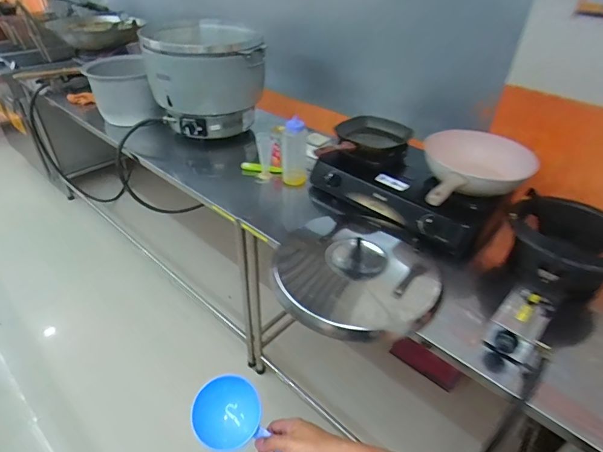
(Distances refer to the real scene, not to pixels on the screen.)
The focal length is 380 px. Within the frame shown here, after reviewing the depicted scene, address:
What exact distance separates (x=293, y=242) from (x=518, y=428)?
104.5 centimetres

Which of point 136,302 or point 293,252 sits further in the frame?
point 136,302

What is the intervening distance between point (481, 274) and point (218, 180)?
106.7 cm

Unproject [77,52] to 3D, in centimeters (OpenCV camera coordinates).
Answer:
(-118.0, -91.7, 199.8)

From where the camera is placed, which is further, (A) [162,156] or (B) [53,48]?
(B) [53,48]

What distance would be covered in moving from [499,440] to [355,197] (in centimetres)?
102.9

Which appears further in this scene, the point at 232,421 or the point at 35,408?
the point at 35,408

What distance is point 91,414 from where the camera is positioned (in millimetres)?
1613

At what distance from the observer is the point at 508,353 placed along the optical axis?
83.0 cm

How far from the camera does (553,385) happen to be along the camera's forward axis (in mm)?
761

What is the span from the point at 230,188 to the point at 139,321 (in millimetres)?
861

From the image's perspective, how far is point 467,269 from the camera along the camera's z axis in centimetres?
111.5

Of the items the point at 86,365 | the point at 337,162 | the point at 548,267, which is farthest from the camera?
the point at 86,365

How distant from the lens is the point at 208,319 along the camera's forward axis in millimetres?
1842

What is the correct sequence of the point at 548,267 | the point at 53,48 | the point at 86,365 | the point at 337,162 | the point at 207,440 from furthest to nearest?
the point at 53,48
the point at 86,365
the point at 337,162
the point at 548,267
the point at 207,440

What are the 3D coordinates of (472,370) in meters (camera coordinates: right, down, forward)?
(0.377, 0.318, 0.835)

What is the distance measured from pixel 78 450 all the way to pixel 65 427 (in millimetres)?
126

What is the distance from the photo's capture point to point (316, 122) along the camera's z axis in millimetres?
1808

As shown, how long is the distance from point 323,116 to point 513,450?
1516mm

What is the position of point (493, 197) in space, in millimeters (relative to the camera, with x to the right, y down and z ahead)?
(565, -85, 1117)

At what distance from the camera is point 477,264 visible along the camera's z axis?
1.115 meters

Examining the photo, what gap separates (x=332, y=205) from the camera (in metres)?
1.308

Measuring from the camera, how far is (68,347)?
6.015 feet
